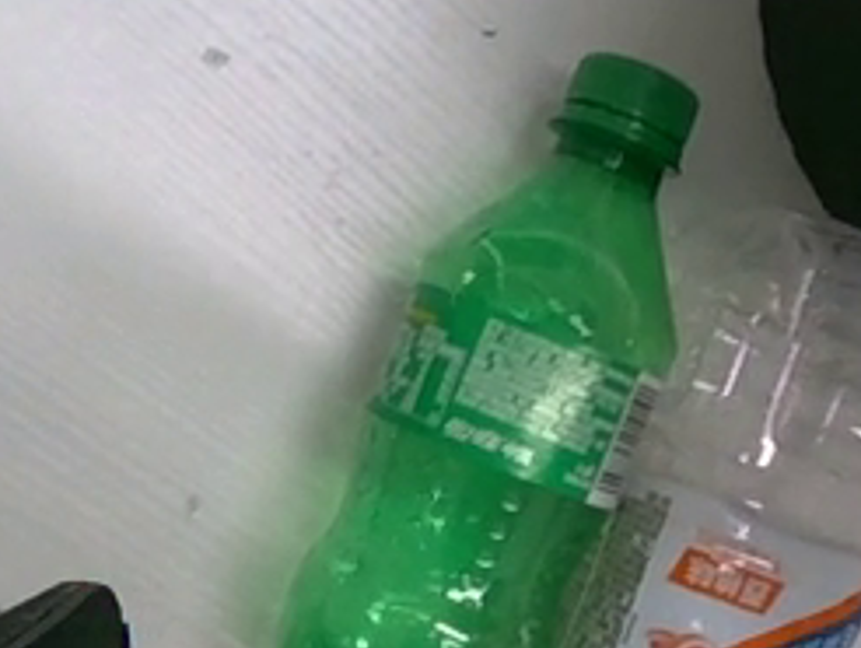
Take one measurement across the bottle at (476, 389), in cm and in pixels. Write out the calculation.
Actual size ≈ 5.6 cm
Endpoints: (392, 356), (629, 451)
Size in the image = √((629 - 392)² + (451 - 356)²) = 255 px
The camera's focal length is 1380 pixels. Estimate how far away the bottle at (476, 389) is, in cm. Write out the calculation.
Distance from the camera = focal length × actual size / size in the image = 1380 × 5.6 / 255 = 30.3 cm
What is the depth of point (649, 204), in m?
0.31
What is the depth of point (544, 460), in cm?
29.2
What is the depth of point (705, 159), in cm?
35.4
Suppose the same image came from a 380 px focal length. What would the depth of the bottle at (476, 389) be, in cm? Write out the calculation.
Distance from the camera = focal length × actual size / size in the image = 380 × 5.6 / 255 = 8.3 cm
